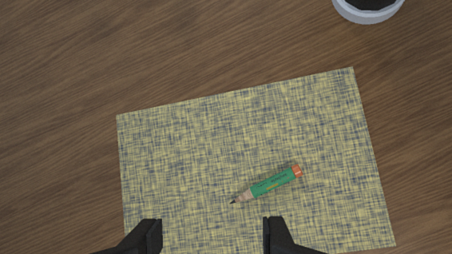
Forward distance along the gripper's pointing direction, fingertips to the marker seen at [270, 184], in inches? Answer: That'd be 7.3in.
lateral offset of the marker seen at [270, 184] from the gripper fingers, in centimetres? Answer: It's 4.4cm right.
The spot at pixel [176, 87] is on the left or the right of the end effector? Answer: From what I can see, left.
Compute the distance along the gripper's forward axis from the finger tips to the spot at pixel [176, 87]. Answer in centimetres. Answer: Estimated 25.0cm.
